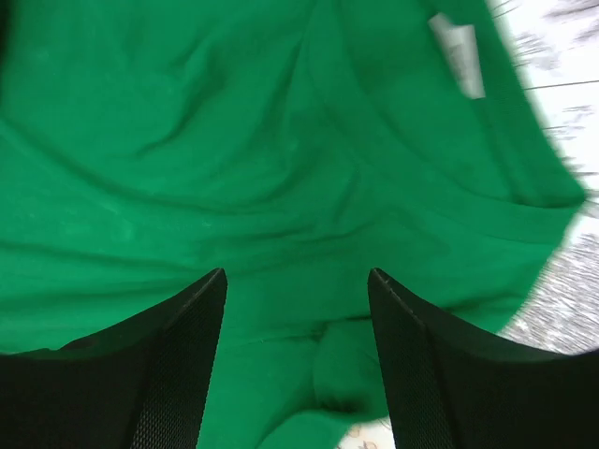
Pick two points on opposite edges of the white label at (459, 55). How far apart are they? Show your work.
True size: about 1.4 cm
Opposite edges: (447, 62), (476, 48)
Size in pixels = sqrt((476 - 447)^2 + (62 - 48)^2) = 32 px
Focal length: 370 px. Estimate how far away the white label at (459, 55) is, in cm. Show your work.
Distance from the camera = focal length * true size / size in pixels = 370 * 1.4 / 32 = 16.2 cm
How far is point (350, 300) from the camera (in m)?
0.221
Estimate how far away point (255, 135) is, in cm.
20.4
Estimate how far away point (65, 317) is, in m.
0.264
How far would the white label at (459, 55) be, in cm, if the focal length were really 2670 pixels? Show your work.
Distance from the camera = focal length * true size / size in pixels = 2670 * 1.4 / 32 = 116.8 cm
